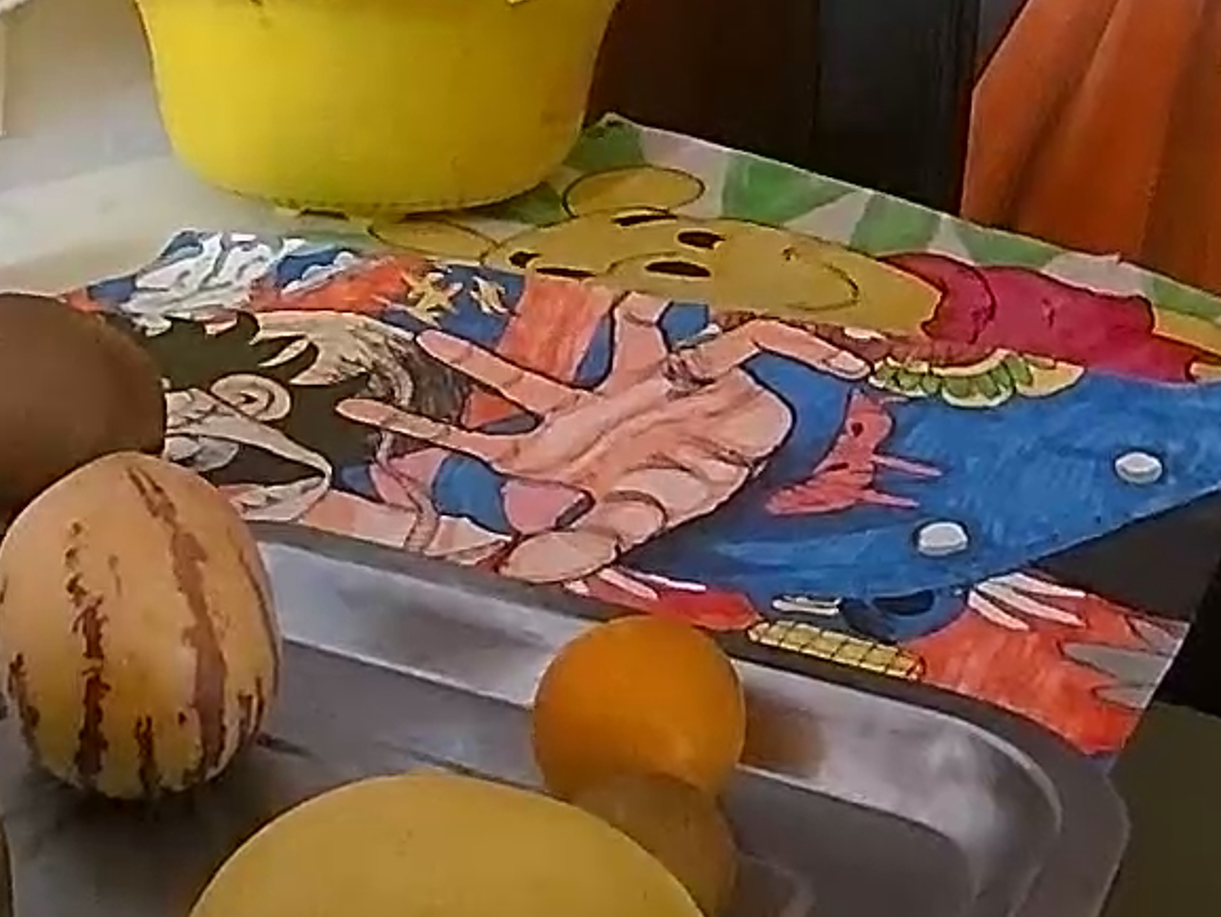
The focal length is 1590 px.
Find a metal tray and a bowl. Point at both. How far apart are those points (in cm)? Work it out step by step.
Metal tray: at (930, 858), depth ~ 23.1 cm
Bowl: at (438, 85), depth ~ 53.7 cm
Gap across the image ~ 24.3 cm
Depth gap = 53.7 - 23.1 = 30.6 cm
Total distance = sqrt(gap across the image**2 + depth gap**2) = sqrt(24.3**2 + 30.6**2) = 39.1 cm
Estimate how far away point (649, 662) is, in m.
0.232
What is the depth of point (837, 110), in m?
0.854
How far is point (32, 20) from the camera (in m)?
0.608
